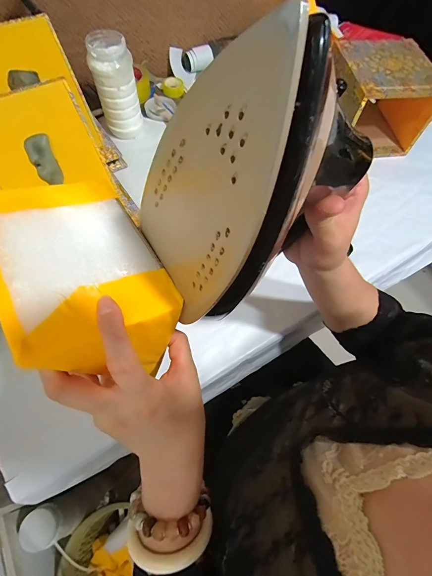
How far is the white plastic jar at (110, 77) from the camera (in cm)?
58.5
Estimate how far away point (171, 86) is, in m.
0.720
